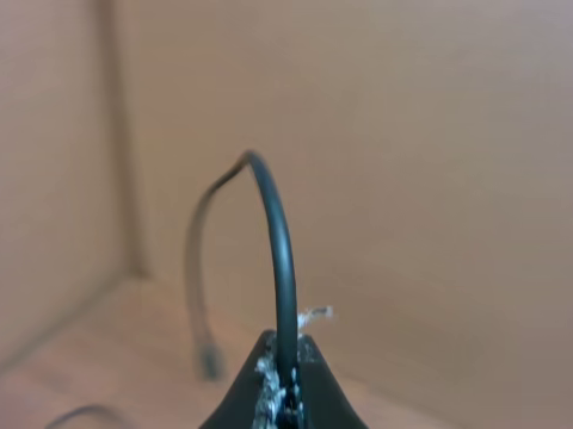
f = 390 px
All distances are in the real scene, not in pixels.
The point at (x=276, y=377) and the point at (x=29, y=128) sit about 68 cm from each other.
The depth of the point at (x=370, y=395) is 69 cm.
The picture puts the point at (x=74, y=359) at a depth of 71 cm.
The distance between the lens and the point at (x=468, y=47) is 39 cm.
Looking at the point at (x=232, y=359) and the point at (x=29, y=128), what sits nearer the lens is the point at (x=29, y=128).
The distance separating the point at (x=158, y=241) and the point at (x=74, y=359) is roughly 26 cm.
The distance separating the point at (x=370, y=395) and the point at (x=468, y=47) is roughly 58 cm.
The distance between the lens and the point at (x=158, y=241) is 80 cm.
